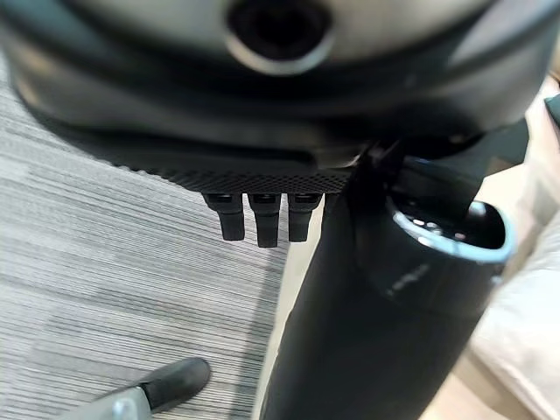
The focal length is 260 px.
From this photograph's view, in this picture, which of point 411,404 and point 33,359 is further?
point 33,359

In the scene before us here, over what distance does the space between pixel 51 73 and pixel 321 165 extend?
2.28 inches

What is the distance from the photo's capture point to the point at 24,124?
1.724ft

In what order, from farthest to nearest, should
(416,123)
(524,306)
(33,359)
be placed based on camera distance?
(33,359) > (524,306) > (416,123)

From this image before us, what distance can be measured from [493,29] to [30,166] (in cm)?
72.2

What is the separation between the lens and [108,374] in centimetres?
47.1

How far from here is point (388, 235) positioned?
0.061 metres

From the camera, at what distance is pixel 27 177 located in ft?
1.660

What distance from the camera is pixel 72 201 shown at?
520 millimetres

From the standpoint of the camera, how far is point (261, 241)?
0.589ft

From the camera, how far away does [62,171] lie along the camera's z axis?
1.727 ft

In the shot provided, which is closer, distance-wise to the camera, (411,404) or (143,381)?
(411,404)

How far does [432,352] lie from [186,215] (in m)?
0.579

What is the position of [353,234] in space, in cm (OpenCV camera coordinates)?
(1.5, 0.4, 6.7)

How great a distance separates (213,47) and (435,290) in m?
0.066

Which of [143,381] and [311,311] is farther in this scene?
[143,381]

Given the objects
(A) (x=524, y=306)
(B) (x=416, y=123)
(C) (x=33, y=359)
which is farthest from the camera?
(C) (x=33, y=359)

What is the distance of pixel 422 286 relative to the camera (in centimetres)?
6.0

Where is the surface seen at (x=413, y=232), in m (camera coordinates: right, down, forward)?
(0.027, 0.003, 0.058)

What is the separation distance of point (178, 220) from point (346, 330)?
56.5cm

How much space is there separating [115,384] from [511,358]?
1.931 ft

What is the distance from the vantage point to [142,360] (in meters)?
0.494

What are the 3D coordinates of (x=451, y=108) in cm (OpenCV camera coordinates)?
(3.2, -2.2, 5.3)
